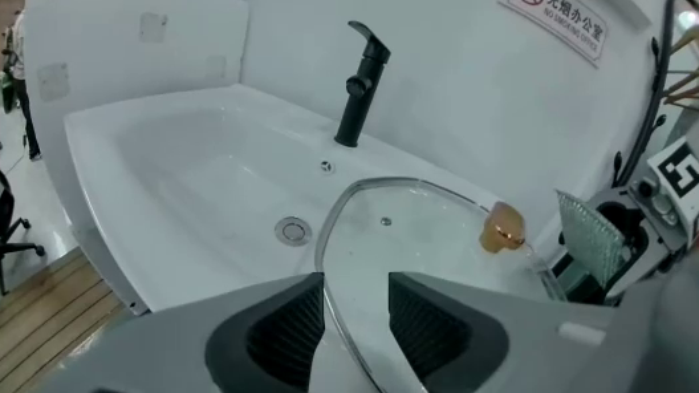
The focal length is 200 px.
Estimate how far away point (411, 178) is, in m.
0.316
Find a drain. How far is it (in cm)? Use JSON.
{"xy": [292, 229], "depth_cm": 32.7}
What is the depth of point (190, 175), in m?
0.311
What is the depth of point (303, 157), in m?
0.352
